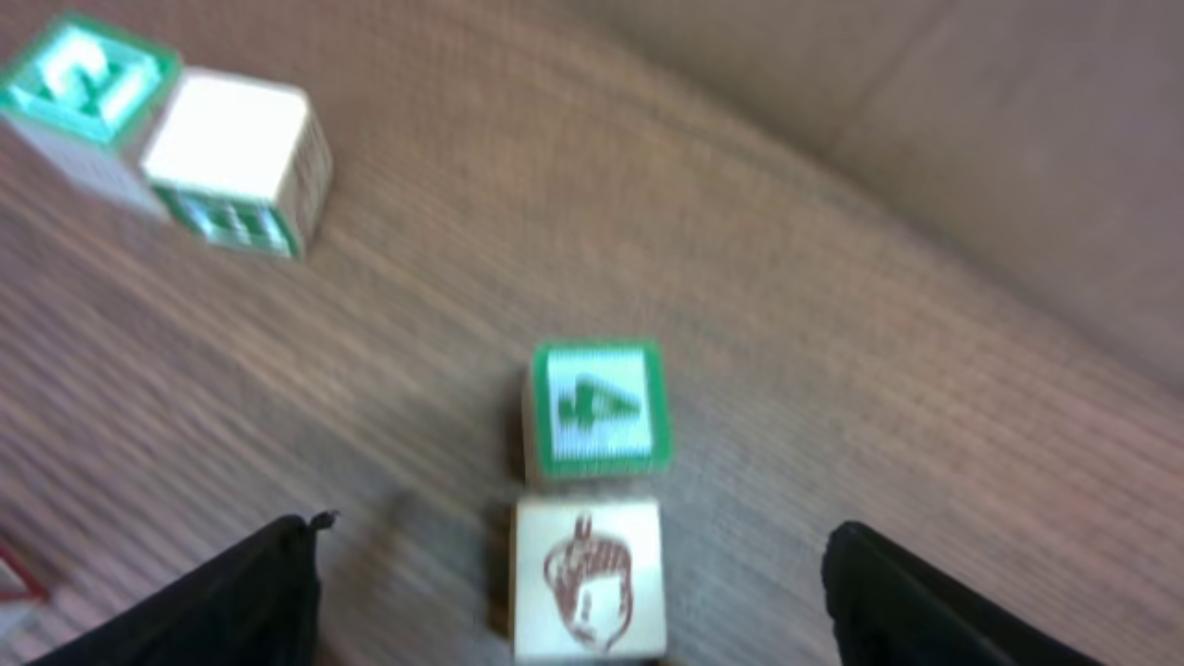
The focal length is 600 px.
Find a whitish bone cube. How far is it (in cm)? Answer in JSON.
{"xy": [235, 163], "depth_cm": 14.0}
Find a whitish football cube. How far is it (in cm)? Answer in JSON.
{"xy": [87, 82], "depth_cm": 14.2}
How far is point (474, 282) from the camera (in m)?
0.17
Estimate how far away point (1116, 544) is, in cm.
17.5
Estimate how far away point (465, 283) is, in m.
0.17
